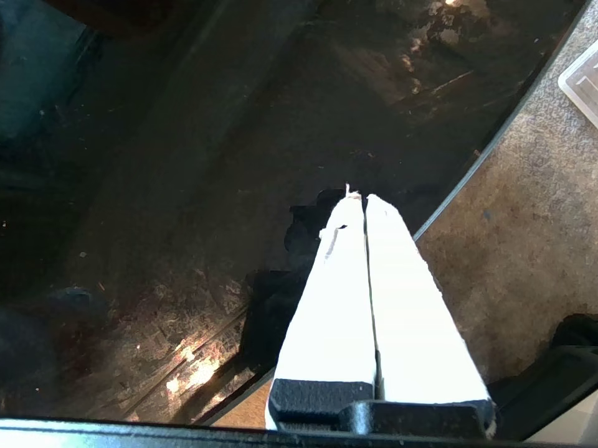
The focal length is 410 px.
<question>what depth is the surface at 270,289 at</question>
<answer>13.7 cm.</answer>
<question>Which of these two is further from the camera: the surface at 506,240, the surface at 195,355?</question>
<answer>The surface at 506,240.</answer>
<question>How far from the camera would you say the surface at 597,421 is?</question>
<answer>30.5 cm.</answer>
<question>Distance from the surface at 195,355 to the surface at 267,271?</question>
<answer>3.8 cm.</answer>
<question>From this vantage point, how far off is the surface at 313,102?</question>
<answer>13.5 cm.</answer>
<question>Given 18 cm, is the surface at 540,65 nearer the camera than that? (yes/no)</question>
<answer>Yes.</answer>
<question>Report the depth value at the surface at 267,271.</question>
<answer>13.7 cm.</answer>
